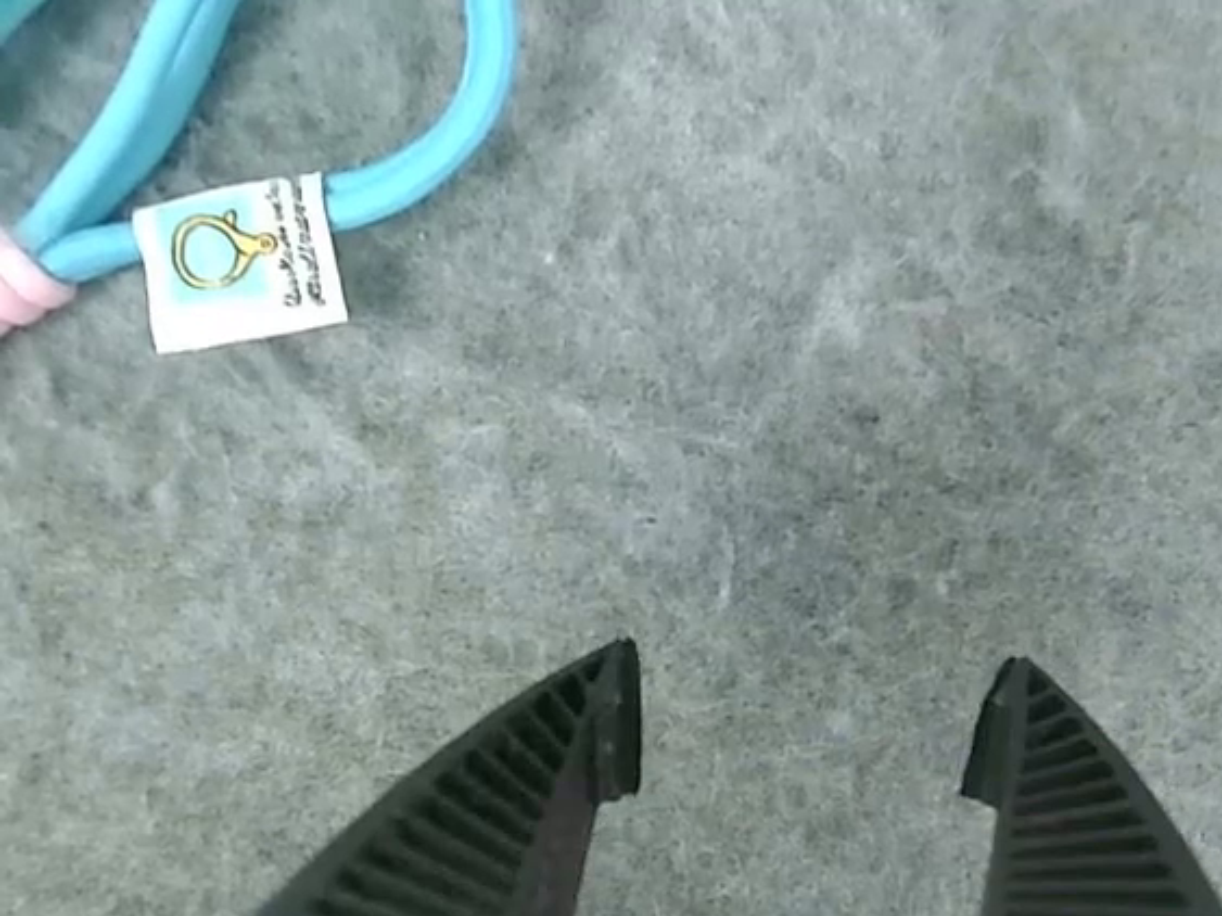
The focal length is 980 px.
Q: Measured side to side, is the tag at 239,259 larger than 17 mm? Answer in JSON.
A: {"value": true}
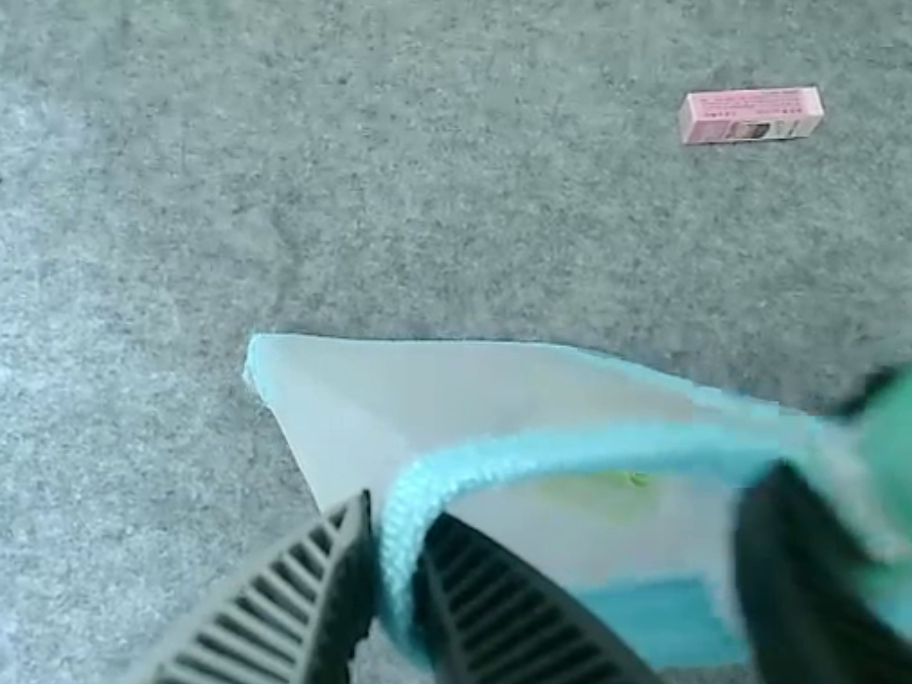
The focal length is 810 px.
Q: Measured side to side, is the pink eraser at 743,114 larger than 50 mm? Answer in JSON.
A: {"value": false}
